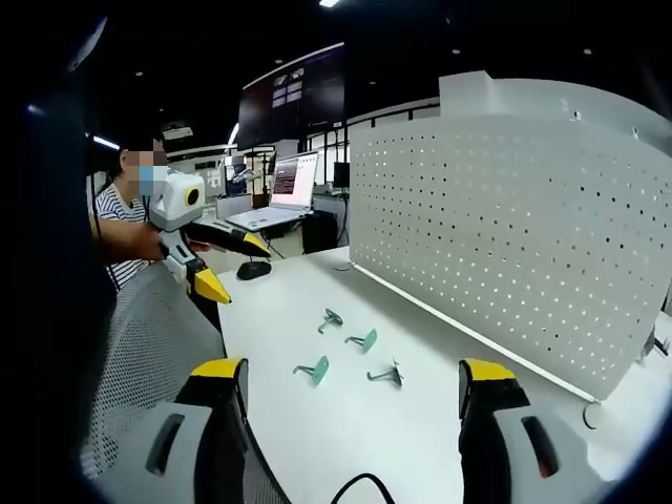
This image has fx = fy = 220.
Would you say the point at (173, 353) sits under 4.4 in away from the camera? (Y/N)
N
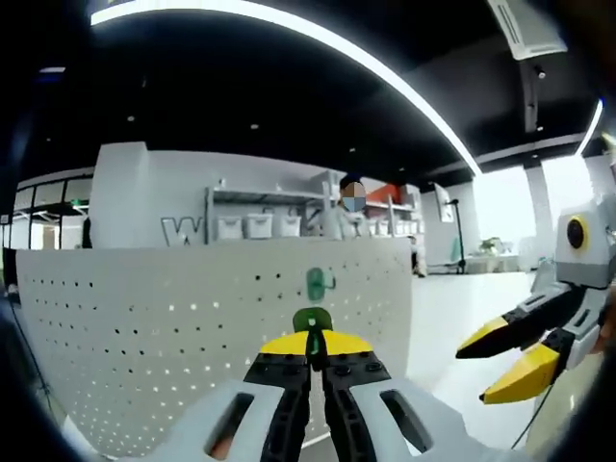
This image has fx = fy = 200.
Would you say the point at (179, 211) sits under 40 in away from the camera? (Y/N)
N
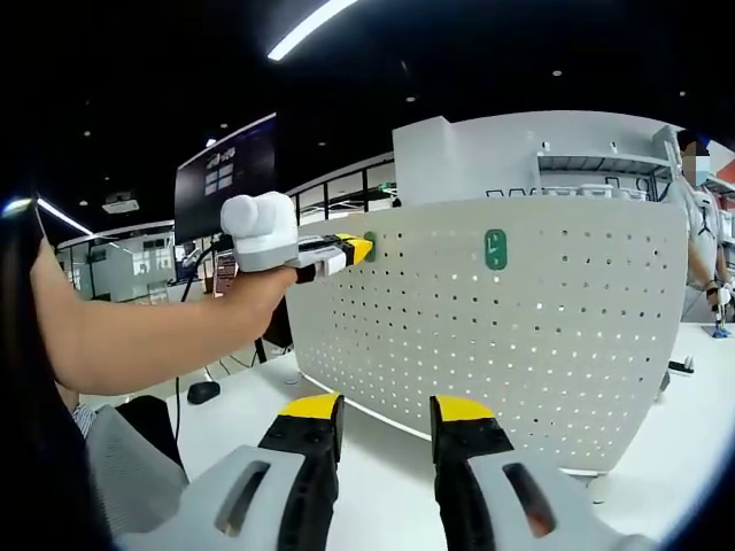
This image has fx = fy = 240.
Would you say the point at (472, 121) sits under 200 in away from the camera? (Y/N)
Y
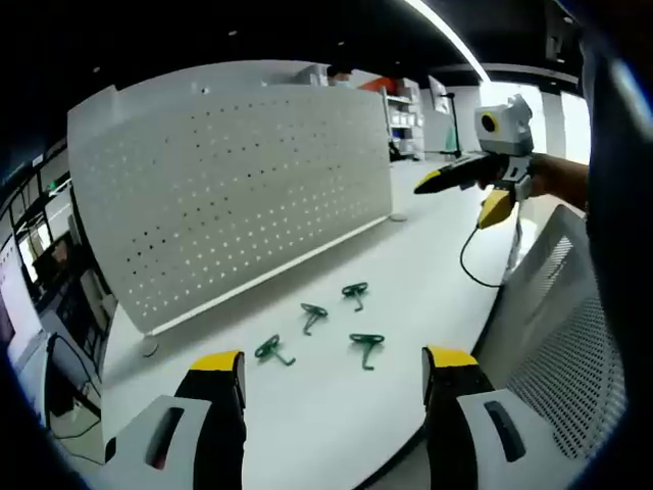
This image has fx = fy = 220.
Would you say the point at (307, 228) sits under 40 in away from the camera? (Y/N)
Y
